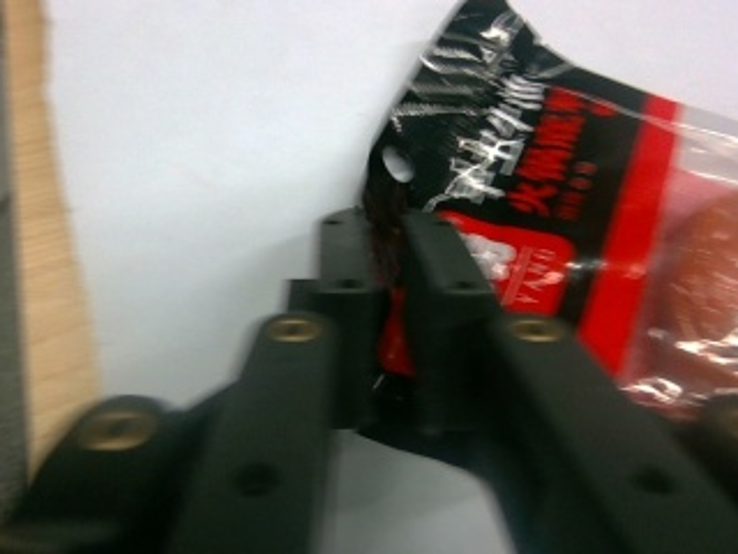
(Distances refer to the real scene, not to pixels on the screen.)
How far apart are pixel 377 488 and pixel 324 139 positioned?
8.2 centimetres

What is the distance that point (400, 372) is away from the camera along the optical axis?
0.090 m

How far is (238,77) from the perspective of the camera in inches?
5.23

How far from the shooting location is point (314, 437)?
5.2 centimetres

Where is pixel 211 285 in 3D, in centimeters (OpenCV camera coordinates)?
(-3.4, 0.2, 10.6)

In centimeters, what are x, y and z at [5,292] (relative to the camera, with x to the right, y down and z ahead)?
(-64.0, 2.6, 85.1)

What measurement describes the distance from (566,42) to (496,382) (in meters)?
0.126

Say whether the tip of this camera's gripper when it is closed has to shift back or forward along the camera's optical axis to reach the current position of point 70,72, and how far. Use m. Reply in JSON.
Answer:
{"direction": "forward", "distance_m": 0.022}

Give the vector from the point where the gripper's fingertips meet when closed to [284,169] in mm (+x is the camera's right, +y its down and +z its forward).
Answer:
(-21, -21, 13)

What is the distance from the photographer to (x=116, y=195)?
114mm

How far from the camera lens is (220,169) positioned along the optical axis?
0.119m

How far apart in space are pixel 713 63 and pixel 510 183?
10.0cm

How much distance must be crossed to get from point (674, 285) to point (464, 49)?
2.84 inches

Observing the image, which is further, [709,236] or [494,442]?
[709,236]

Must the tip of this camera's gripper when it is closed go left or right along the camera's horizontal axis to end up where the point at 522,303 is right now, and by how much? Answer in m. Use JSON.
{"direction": "right", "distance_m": 0.028}

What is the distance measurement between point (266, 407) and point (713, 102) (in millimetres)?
157

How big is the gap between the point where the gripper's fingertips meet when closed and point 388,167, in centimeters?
1.9

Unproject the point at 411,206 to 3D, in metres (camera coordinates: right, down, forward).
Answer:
(0.009, -0.014, 0.102)

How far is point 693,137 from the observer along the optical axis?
0.120m

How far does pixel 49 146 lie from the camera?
12.3 cm

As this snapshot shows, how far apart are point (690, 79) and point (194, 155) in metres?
0.143

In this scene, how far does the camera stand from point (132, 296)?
104mm

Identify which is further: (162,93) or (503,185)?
(162,93)

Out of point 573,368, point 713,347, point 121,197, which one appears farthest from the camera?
point 121,197

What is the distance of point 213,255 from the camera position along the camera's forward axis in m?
0.109

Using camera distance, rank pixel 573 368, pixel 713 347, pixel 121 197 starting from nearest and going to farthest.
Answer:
pixel 573 368 → pixel 713 347 → pixel 121 197

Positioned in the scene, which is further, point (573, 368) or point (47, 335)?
point (47, 335)
